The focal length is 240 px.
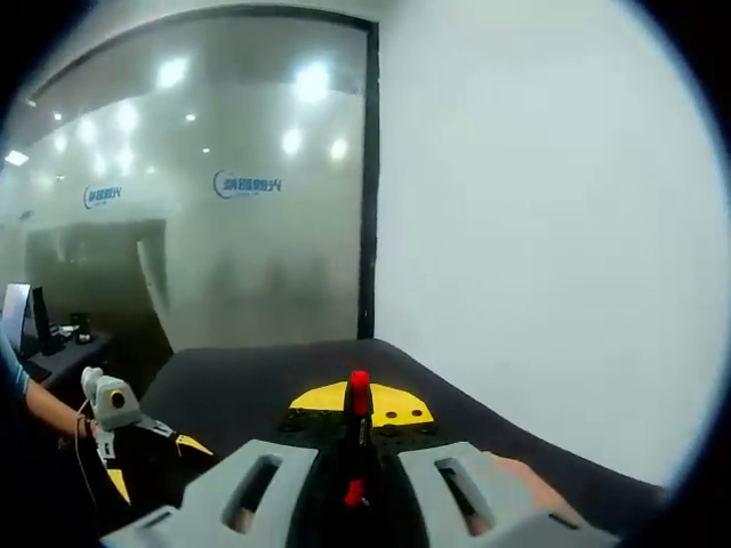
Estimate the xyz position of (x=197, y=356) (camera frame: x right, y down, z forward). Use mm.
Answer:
(-482, 244, 552)

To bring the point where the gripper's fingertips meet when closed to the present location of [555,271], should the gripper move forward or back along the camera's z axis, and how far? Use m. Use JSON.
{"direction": "forward", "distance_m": 0.164}

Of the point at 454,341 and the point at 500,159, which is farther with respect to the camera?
the point at 454,341

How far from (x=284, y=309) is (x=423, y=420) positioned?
78.6 cm

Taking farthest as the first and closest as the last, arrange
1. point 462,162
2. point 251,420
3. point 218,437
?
point 462,162 → point 251,420 → point 218,437

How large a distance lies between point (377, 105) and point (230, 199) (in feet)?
2.225

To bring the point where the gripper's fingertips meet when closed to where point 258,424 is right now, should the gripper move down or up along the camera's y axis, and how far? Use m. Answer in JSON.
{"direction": "down", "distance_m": 0.212}

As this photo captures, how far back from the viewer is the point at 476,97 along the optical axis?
1.282 feet

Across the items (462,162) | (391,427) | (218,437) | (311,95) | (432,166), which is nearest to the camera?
(391,427)

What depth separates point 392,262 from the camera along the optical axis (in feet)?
2.513

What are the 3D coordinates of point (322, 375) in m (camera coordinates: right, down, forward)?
(-0.099, 0.252, 0.555)

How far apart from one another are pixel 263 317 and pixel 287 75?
95.4cm

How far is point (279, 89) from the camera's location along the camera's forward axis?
2.288 feet

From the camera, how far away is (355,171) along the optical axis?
2.774ft

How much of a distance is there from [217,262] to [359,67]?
3.319ft

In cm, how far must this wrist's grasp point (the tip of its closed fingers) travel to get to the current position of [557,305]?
33.4

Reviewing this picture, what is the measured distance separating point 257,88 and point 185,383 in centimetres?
100.3

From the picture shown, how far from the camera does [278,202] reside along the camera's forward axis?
75.5 cm

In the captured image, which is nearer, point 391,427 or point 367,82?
point 391,427

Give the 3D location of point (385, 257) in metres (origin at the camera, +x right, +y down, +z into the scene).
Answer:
(0.076, -0.052, 0.810)

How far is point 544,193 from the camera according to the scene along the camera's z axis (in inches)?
11.80

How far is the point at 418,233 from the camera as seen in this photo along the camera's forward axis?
63.4 cm

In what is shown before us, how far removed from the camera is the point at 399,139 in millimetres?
704

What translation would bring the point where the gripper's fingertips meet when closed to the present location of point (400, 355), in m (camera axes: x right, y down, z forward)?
(0.099, 0.189, 0.551)

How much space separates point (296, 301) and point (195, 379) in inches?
17.31

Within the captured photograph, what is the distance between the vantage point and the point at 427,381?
1.701 feet
